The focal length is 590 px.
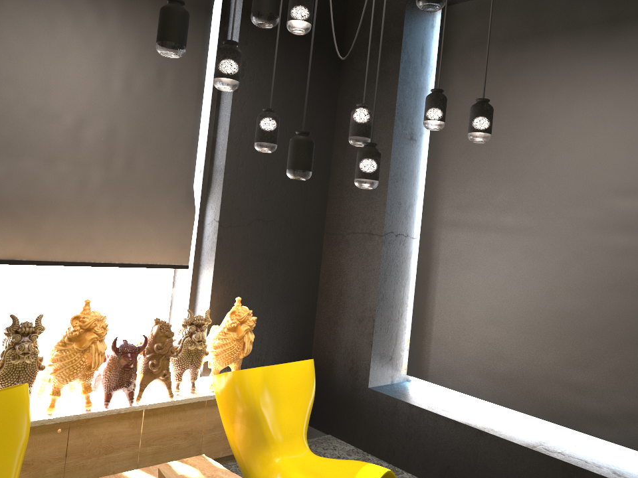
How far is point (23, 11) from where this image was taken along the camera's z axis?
357 cm

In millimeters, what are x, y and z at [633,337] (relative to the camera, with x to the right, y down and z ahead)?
(1963, 614, 3733)

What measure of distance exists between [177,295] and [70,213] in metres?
1.16

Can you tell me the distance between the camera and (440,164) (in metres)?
4.85

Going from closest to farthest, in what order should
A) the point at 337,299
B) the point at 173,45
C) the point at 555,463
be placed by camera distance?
1. the point at 555,463
2. the point at 337,299
3. the point at 173,45

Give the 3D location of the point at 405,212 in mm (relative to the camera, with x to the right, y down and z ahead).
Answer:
(718, -219, 4868)

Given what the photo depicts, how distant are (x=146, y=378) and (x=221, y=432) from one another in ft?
2.49

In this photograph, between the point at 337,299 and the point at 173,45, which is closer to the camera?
the point at 337,299

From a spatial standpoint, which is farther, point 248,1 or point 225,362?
point 248,1

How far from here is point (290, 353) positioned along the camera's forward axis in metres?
5.06

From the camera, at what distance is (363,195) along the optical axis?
16.0 feet

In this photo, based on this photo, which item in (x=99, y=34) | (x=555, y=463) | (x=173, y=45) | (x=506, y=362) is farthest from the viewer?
(x=173, y=45)

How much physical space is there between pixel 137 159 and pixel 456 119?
2526mm

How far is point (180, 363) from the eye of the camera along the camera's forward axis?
3.92 meters

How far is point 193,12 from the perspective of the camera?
4.37 metres

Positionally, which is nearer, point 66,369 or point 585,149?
point 66,369

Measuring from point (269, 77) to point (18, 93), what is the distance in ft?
6.06

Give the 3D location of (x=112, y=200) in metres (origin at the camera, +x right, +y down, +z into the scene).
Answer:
(-1.44, -0.27, 4.09)

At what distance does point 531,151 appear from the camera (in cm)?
427

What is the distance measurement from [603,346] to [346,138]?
254 centimetres

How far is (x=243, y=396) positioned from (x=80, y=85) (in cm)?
229

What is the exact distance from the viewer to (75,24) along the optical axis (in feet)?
12.5

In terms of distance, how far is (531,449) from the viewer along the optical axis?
3738 mm
